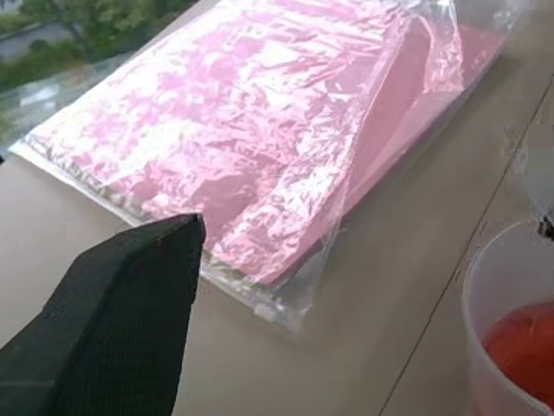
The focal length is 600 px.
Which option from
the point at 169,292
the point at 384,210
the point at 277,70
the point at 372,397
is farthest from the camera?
the point at 277,70

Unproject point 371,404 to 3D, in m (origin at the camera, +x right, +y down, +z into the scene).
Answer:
(0.047, 0.098, 0.297)

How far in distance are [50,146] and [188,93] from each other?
0.112m

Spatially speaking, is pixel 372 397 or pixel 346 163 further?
pixel 346 163

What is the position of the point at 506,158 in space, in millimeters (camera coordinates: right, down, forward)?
(153, -33, 385)

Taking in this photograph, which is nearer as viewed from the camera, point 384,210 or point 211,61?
point 384,210

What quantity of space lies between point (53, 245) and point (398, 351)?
250 mm

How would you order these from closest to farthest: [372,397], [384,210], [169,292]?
1. [169,292]
2. [372,397]
3. [384,210]

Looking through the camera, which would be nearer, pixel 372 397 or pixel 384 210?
pixel 372 397

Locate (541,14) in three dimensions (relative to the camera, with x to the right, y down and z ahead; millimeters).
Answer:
(221, -163, 479)

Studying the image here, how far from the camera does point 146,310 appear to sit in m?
0.079

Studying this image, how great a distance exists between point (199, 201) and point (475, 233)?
177mm

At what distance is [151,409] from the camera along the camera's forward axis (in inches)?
3.09

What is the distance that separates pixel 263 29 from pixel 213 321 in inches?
11.36

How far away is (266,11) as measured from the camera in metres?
0.556

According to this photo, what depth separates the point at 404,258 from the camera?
0.351 metres

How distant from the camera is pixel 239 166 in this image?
16.40 inches

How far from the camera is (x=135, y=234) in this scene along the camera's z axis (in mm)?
88

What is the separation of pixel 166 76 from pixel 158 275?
1.512ft

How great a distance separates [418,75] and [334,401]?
0.246 m

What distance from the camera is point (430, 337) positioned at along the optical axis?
0.311 meters

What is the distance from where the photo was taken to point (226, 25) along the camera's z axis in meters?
0.557

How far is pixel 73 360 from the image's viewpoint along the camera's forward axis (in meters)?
0.064
